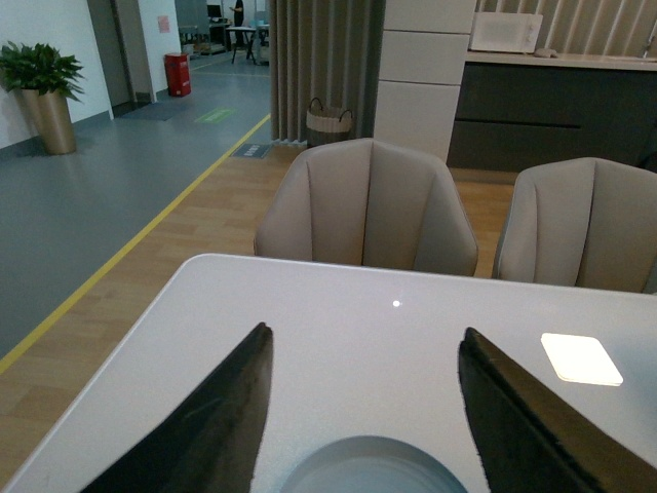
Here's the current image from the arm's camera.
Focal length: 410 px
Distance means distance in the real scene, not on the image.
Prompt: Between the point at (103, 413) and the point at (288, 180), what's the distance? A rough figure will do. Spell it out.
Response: fifty-five centimetres

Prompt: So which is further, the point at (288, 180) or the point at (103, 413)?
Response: the point at (288, 180)

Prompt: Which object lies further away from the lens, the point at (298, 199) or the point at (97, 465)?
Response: the point at (298, 199)

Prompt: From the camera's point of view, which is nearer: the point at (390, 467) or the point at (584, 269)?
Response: the point at (390, 467)

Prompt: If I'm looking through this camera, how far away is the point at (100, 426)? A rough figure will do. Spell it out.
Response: forty-eight centimetres

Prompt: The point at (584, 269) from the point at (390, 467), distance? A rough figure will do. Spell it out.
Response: seventy-two centimetres

